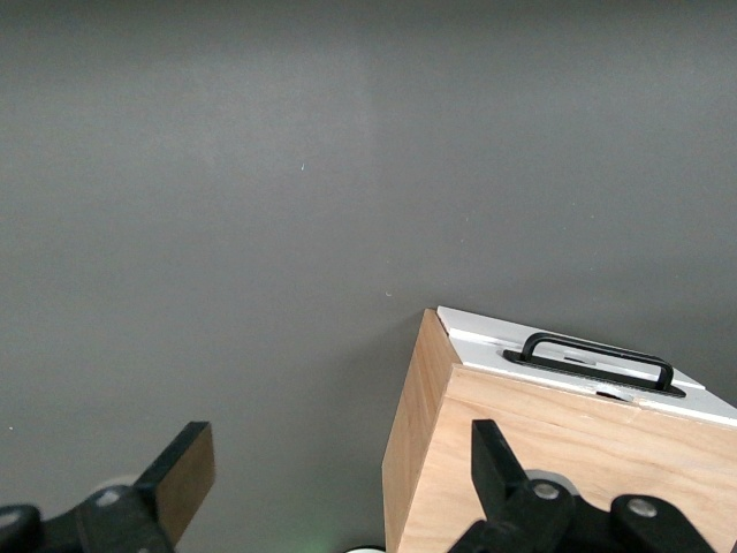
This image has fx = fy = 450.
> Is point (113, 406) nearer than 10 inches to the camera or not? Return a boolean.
False
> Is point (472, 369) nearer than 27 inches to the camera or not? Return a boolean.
True
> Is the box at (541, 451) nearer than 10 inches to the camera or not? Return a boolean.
False
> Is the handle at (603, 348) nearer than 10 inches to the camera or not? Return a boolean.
False
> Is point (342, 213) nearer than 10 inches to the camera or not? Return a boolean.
False
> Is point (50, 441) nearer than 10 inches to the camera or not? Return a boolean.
False
